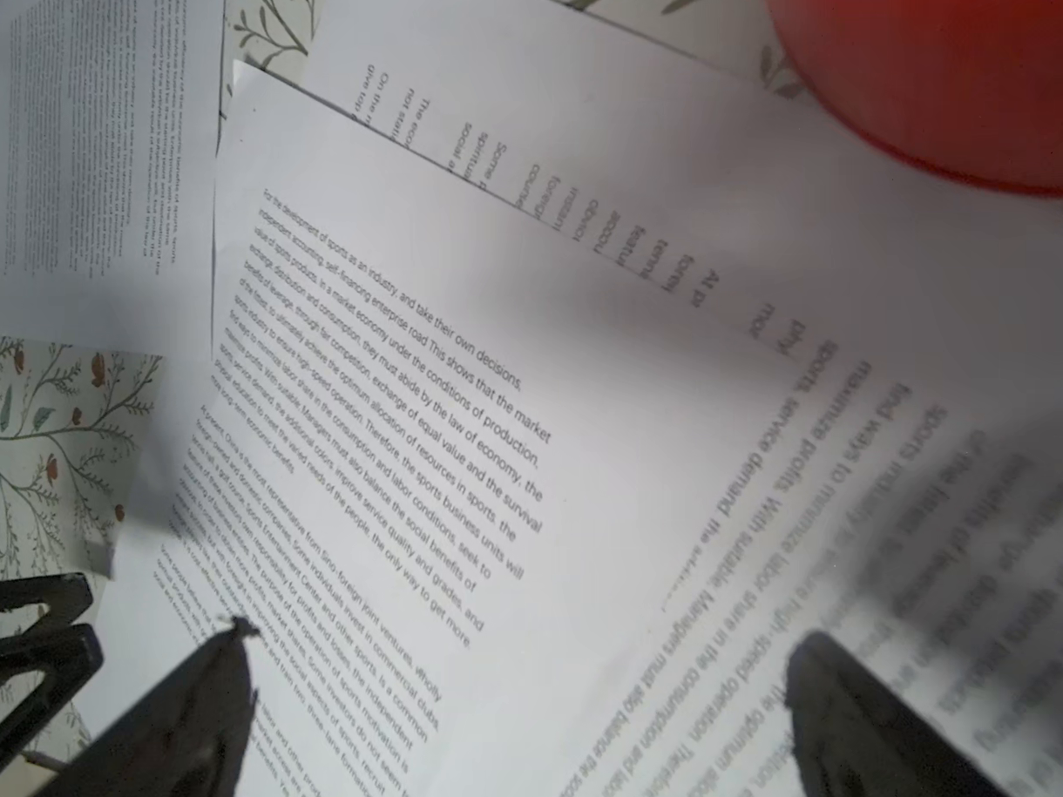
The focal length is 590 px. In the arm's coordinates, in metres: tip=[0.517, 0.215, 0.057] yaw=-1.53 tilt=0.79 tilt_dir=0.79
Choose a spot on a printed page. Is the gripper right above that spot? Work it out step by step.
Printed page: pixel (102, 37)
Where the gripper would land: (624, 591)
Error right in the picture ~ -0.263 m
Error up in the picture ~ 0.200 m
Picture right, in the arm's axes = (cos(yaw), sin(yaw)) = (cos(-1.53), sin(-1.53)) = (0.041, -0.999)
Picture up, in the arm's axes = (-sin(yaw), cos(yaw)) = (0.999, 0.041)
Move = error right * picture right + error up * picture up = -0.263 * (0.041, -0.999) + 0.200 * (0.999, 0.041) = (0.189, 0.271) m
Goal = tip + move = (0.517, 0.215) + (0.189, 0.271) = (0.706, 0.486) m
Distance to move = sqrt(0.189**2 + 0.271**2) = 0.330 m
Lined up (within 0.02 m)? 0.330 >= 0.02, so no
